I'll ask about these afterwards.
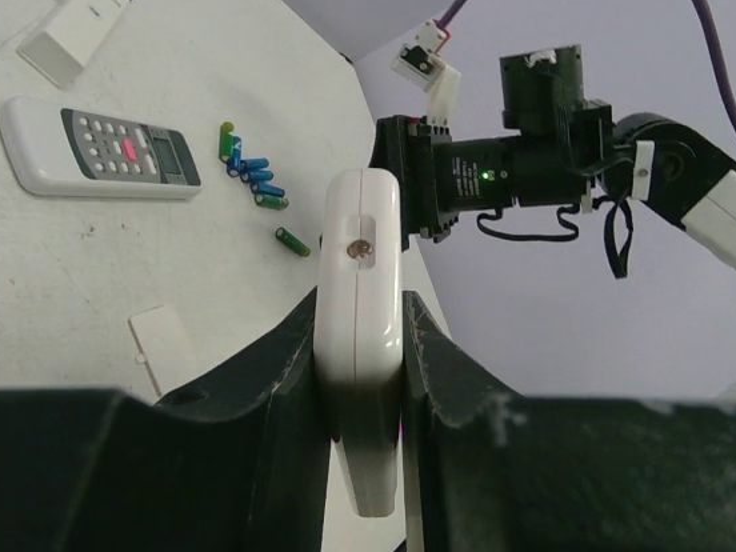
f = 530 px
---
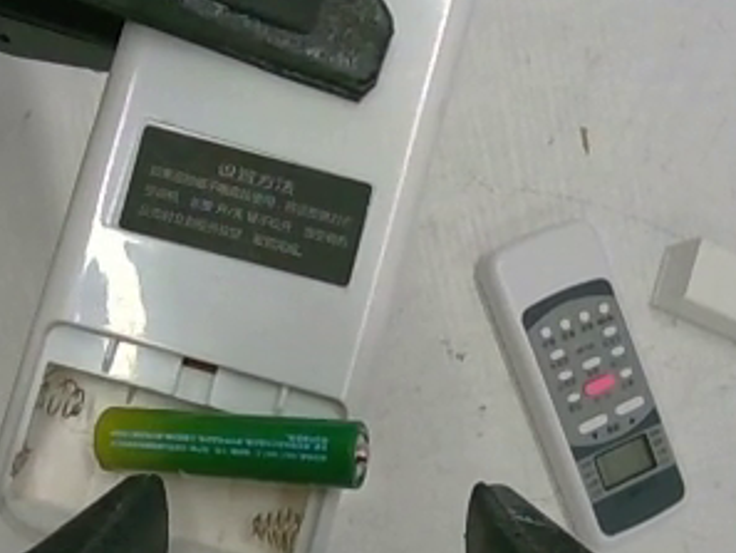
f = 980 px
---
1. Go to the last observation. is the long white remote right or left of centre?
right
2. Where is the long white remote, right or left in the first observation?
left
